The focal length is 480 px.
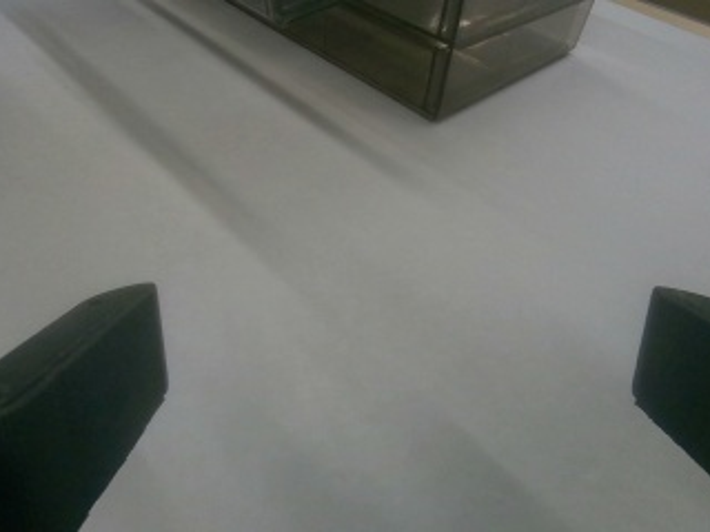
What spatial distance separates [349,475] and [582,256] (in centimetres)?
12.0

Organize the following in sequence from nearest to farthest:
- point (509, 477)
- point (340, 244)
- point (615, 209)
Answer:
point (509, 477)
point (340, 244)
point (615, 209)

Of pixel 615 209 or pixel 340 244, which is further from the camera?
pixel 615 209

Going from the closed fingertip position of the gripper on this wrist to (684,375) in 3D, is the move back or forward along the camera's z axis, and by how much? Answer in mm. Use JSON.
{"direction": "back", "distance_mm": 32}

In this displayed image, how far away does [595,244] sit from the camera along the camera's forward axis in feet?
0.612

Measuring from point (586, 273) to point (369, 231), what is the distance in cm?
8.1

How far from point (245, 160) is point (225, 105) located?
0.145 ft

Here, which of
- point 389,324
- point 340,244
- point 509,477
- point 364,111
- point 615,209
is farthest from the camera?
point 364,111

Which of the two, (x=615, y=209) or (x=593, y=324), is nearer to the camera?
(x=593, y=324)

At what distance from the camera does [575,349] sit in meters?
0.154

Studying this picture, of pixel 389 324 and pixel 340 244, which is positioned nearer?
pixel 389 324

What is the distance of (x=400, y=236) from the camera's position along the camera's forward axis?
180 mm

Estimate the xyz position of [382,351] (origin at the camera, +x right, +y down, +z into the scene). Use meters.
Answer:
(0.008, 0.026, 0.147)

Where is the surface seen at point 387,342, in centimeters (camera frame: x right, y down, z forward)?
(1.0, 2.4, 14.9)

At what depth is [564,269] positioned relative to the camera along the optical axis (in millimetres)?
176

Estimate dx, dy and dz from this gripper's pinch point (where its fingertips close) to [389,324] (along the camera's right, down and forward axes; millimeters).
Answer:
(2, 12, 41)

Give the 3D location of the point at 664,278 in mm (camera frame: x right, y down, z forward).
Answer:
(115, 4, 178)

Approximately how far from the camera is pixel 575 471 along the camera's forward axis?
128mm

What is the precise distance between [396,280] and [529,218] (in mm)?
67

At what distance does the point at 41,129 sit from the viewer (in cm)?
20.4

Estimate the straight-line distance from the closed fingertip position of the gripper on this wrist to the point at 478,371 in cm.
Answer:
5.0

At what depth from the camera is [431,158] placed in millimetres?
214

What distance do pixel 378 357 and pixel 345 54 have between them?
0.573 feet

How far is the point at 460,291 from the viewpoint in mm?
165

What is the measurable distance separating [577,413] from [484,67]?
16.8cm

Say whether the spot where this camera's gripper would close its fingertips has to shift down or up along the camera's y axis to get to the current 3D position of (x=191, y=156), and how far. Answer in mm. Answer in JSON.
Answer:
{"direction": "up", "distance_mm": 52}

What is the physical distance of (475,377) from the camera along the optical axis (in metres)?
0.144
